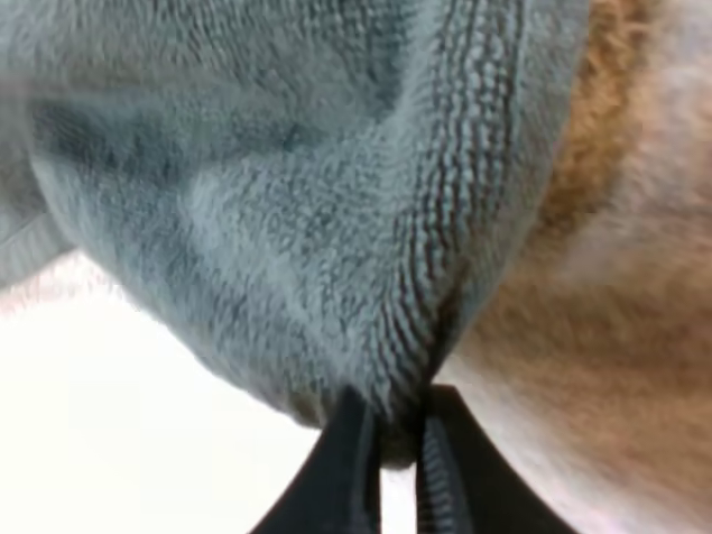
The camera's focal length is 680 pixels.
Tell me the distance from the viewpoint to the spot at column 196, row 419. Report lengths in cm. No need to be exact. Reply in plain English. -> The z-distance from the camera to the spot at column 196, row 419 is 21 centimetres.
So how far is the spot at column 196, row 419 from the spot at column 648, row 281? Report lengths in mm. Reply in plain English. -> The spot at column 648, row 281 lies at a distance from the spot at column 196, row 419 of about 141 millimetres.
